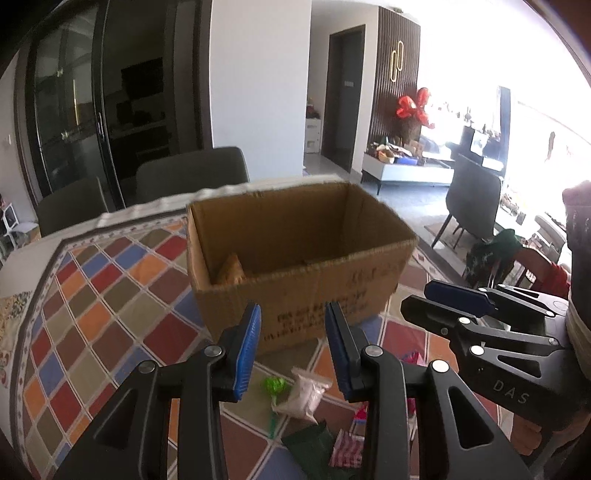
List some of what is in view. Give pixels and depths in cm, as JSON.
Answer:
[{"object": "box", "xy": [296, 255], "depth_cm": 37.1}, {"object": "tan bag", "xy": [231, 270], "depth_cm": 30.2}, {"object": "white pack", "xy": [305, 393], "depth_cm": 20.7}, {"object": "green candy", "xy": [274, 386], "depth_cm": 21.6}, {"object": "cloth", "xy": [111, 295], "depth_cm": 31.3}]

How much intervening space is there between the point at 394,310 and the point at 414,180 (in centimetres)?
261.6

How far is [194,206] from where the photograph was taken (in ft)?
0.838

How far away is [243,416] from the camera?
20.3cm

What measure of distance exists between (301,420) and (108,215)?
74.3 centimetres

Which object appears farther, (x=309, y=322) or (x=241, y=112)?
(x=241, y=112)

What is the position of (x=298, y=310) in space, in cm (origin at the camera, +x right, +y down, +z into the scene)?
(0.5, 5.7, 21.4)

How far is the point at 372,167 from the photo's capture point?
7.547 ft

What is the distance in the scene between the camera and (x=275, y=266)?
14.57 inches

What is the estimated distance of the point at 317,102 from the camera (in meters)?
3.100

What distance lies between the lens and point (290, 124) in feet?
4.236

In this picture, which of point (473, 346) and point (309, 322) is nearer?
point (473, 346)

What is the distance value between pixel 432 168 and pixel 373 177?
88.8cm

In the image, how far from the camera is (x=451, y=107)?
84.53 inches

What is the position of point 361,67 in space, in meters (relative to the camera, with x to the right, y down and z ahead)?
(0.852, -2.268, 2.022)

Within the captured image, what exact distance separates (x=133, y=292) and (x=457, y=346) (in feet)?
1.430

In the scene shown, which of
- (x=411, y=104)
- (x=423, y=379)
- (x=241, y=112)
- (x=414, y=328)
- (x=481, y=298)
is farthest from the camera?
(x=411, y=104)

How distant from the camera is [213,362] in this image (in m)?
0.069
